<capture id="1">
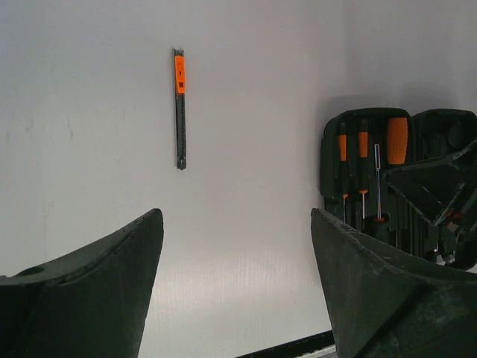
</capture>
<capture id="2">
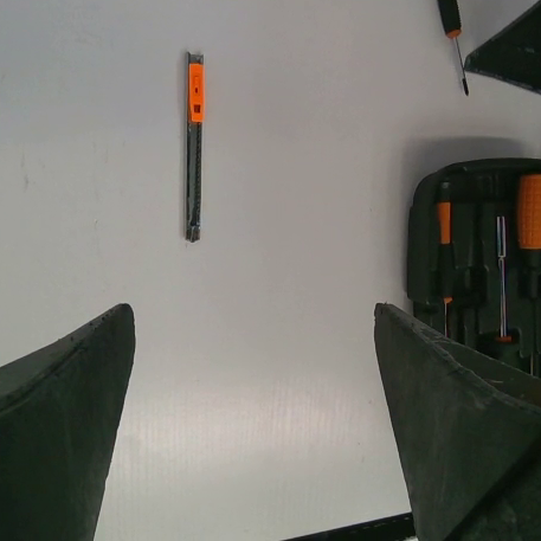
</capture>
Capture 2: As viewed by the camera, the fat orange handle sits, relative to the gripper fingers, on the right.
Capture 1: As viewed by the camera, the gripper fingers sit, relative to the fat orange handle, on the left.
